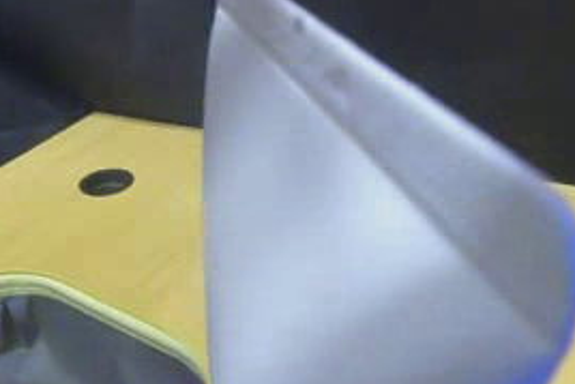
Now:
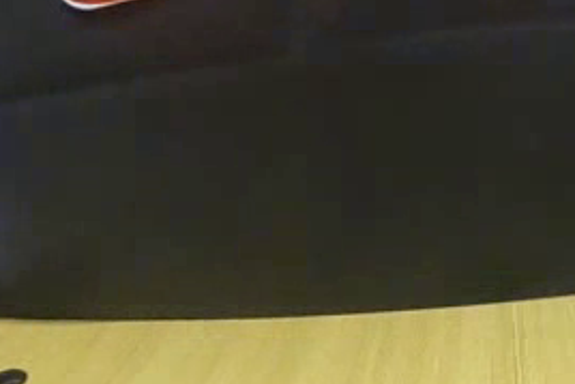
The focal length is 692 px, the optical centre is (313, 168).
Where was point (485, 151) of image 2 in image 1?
out of view
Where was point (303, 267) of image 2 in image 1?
[499, 113]
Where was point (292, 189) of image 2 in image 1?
[523, 18]
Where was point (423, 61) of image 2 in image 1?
out of view
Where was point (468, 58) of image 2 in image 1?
out of view
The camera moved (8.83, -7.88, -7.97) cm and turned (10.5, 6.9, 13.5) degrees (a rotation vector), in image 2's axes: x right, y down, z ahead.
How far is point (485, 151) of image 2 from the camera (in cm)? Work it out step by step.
Match in image 1: out of view, so can't triangulate
Depth ≈ 53.3 cm
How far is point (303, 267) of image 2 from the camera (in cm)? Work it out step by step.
Match in image 1: (499, 113)
Lens distortion: too large to triangulate
Depth ≈ 63.0 cm
